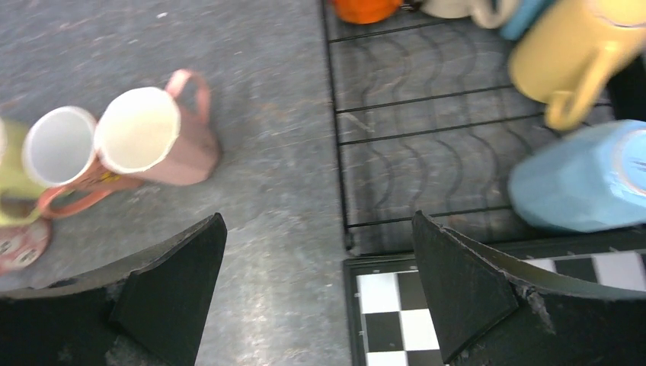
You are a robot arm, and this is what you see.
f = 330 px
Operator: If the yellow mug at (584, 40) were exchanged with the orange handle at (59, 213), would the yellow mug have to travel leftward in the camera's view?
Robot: yes
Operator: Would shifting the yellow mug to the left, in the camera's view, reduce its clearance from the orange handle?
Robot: yes
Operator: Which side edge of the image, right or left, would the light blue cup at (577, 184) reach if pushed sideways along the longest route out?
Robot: left
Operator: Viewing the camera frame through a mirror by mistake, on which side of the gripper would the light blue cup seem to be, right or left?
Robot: left
